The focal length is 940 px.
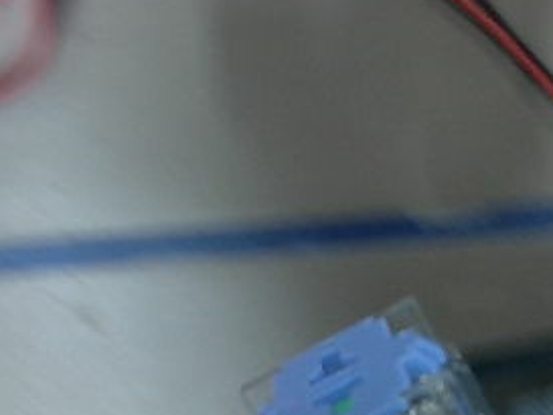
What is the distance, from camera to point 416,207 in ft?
0.894

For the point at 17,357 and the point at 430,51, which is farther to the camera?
the point at 17,357

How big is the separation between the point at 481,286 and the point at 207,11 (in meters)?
0.116

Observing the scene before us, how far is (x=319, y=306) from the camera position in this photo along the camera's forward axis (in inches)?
11.15

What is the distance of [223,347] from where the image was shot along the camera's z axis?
0.941 feet

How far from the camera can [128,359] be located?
287mm

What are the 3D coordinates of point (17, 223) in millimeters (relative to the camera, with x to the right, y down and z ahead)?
(-73, 4, 270)

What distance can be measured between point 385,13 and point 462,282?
0.086m

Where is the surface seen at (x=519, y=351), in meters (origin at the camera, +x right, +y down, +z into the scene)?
(0.063, 0.037, 0.241)

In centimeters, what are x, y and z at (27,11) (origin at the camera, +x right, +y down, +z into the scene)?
(-6.5, -5.1, 24.7)

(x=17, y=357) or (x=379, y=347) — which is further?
(x=17, y=357)

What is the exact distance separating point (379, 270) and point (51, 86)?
0.107m

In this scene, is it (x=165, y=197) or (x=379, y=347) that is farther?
(x=165, y=197)

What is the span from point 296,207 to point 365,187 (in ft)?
0.068

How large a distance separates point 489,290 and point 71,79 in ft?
0.448

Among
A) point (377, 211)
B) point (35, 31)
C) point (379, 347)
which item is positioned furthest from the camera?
point (377, 211)

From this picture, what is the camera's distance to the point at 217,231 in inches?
10.74

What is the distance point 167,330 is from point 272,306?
32 millimetres

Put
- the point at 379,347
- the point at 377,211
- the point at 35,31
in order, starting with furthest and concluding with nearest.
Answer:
the point at 377,211 > the point at 35,31 > the point at 379,347

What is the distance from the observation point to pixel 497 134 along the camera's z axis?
26.5 cm

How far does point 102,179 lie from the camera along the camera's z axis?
26.6 cm

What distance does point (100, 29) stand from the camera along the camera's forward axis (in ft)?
0.821

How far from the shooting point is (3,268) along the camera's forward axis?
0.901 ft
